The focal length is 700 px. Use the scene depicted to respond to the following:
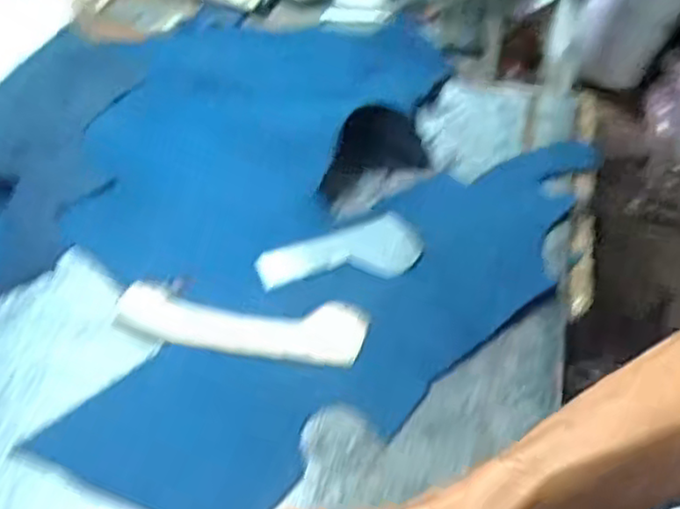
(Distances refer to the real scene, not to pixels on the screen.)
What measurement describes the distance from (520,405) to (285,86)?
17.91 inches

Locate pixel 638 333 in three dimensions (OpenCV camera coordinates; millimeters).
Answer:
(807, 213, 1898)

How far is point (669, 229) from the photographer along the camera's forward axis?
1.87 metres

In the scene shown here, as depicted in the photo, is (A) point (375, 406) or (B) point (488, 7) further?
(B) point (488, 7)

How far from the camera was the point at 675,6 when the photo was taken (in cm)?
214.1

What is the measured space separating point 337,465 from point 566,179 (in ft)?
1.21

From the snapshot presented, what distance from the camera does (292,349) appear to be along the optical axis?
0.57 meters

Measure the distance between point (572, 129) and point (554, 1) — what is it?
68.1 cm

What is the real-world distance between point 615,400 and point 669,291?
1.72 metres

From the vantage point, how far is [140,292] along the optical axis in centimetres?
60.9

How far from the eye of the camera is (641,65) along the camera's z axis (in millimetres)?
2301

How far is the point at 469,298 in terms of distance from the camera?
23.83 inches

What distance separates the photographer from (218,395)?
22.31 inches

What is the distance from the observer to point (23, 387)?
56.1cm

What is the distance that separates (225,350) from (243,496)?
114 mm

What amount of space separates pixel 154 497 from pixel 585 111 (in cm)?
57.1

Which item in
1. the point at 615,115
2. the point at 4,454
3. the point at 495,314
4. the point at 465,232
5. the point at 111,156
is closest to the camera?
the point at 4,454

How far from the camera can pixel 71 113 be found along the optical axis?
74.7 centimetres

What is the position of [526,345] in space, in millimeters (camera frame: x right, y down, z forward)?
(153, 74, 573)

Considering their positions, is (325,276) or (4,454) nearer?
(4,454)

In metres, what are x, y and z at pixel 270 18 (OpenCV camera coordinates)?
(-0.098, -0.330, 0.982)

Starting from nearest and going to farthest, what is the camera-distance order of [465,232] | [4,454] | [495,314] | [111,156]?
[4,454] < [495,314] < [465,232] < [111,156]

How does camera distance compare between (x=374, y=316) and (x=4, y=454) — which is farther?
(x=374, y=316)
